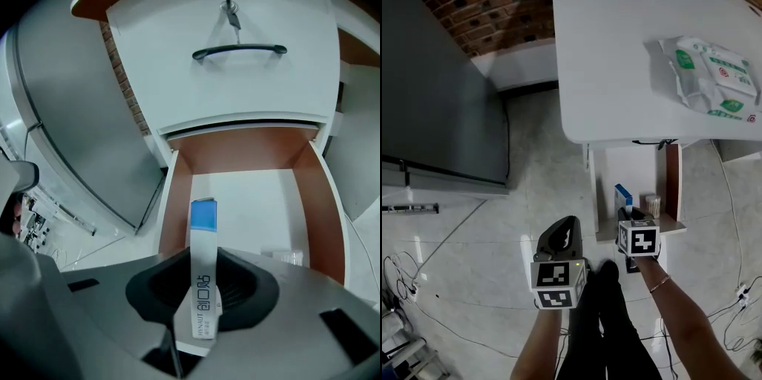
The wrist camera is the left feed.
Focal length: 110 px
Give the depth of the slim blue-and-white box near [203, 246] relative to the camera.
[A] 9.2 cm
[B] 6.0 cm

A

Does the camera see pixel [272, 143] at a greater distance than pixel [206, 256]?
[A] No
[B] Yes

B

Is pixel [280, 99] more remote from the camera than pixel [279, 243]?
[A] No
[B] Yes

A

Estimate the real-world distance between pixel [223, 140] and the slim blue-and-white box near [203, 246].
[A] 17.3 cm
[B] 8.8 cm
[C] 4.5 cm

A

